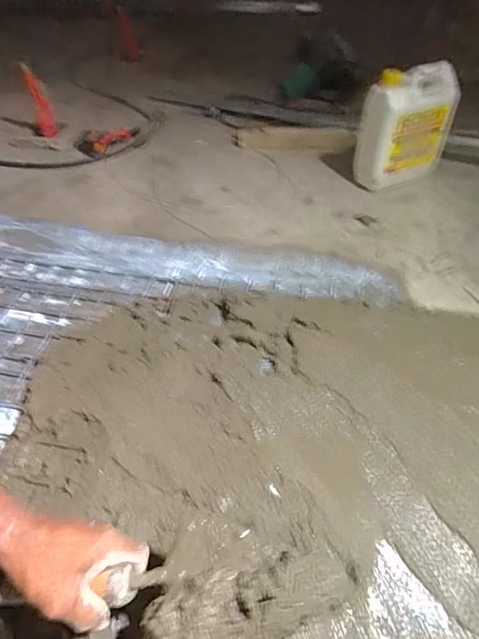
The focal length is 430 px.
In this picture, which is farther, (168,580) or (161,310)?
(161,310)

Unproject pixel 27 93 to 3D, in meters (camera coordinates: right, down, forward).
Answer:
(-0.637, -0.680, 1.296)

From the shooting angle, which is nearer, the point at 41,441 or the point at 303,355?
the point at 41,441

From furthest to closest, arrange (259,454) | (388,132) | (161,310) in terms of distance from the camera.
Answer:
(388,132), (161,310), (259,454)

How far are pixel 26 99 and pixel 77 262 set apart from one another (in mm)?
724

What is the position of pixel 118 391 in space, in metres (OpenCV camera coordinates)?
(-0.187, 0.111, 0.662)

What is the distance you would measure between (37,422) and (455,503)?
1.905ft

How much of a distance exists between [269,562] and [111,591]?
5.65 inches

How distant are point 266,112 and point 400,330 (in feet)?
3.684

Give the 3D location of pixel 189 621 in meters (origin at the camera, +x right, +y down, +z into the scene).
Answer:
(-0.044, 0.265, 0.377)

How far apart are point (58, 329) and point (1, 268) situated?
260 mm

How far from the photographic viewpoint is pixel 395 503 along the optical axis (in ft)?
1.781

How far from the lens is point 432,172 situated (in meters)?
1.121

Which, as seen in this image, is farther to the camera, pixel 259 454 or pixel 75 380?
pixel 75 380

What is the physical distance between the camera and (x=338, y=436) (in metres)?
0.619

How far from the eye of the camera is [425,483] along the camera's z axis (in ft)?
1.841

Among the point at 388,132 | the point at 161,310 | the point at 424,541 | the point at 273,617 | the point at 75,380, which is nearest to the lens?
the point at 273,617

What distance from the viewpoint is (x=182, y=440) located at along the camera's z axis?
0.620 m

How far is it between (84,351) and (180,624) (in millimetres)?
467

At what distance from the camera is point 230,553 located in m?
0.415

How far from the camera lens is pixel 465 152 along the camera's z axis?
1166 mm

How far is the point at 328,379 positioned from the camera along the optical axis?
26.91 inches

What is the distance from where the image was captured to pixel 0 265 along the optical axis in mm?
925
